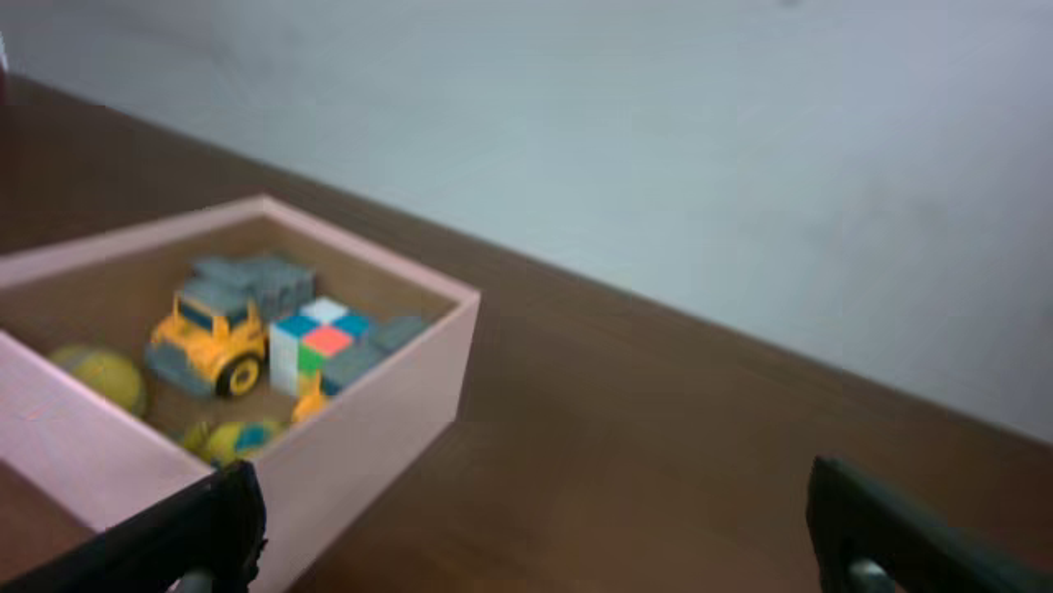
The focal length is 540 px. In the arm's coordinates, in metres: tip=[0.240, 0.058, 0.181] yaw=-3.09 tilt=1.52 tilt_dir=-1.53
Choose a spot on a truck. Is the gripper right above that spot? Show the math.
Truck: pixel (206, 351)
Going straight down, the gripper lands: below the picture
Error right in the picture ≈ -0.165 m
Error up in the picture ≈ 0.203 m
Picture right, in the arm's axes = (cos(yaw), sin(yaw)) = (cos(-3.09), sin(-3.09)) = (-0.999, -0.052)
Picture up, in the arm's axes = (-sin(yaw), cos(yaw)) = (0.052, -0.999)
Move = error right × picture right + error up × picture up = -0.165 × (-0.999, -0.052) + 0.203 × (0.052, -0.999) = (0.175, -0.194) m
New position = tip + move = (0.240, 0.058) + (0.175, -0.194) = (0.415, -0.136) m
Distance to move = √(0.175² + (-0.194)²) = 0.261 m
Lined up (within 0.02 m)? 0.261 ≥ 0.02, so no
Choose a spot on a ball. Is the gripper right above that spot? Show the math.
Ball: pixel (104, 369)
Going straight down, the gripper lands: below the picture
Error right in the picture ≈ -0.195 m
Error up in the picture ≈ 0.160 m
Picture right, in the arm's axes = (cos(yaw), sin(yaw)) = (cos(-3.09), sin(-3.09)) = (-0.999, -0.052)
Picture up, in the arm's axes = (-sin(yaw), cos(yaw)) = (0.052, -0.999)
Move = error right × picture right + error up × picture up = -0.195 × (-0.999, -0.052) + 0.160 × (0.052, -0.999) = (0.203, -0.150) m
New position = tip + move = (0.240, 0.058) + (0.203, -0.150) = (0.443, -0.092) m
Distance to move = √(0.203² + (-0.150)²) = 0.252 m
Lined up (within 0.02 m)? 0.252 ≥ 0.02, so no
